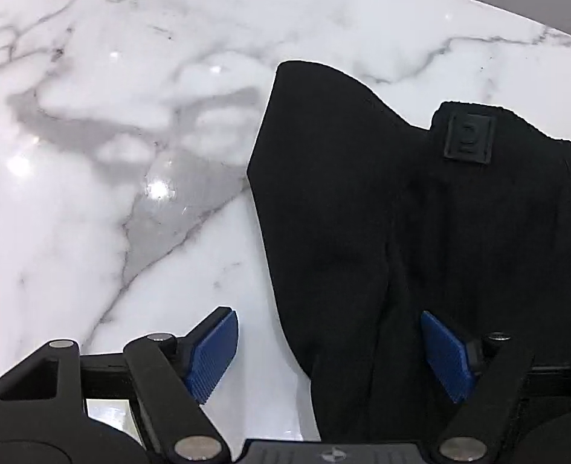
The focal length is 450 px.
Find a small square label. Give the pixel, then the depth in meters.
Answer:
(467,134), 0.165 meters

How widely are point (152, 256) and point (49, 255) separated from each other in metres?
0.046

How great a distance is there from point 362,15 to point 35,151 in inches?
9.70

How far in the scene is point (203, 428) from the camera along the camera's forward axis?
70mm

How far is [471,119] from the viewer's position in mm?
165

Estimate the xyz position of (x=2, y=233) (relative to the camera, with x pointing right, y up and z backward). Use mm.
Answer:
(-129, -2, -177)

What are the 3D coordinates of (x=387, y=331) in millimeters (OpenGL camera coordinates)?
(34, -35, -151)

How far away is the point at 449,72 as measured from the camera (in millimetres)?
287

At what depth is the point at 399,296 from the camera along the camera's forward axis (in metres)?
0.157

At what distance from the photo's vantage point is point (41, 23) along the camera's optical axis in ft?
0.858

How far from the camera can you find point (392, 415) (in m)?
0.138

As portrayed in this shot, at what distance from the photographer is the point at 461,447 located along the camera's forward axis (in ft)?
0.194

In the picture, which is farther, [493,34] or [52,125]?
[493,34]

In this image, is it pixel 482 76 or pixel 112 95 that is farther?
pixel 482 76

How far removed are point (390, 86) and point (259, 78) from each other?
81 millimetres

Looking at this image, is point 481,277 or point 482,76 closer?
point 481,277

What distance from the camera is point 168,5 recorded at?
0.942 feet

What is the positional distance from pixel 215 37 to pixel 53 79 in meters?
0.106
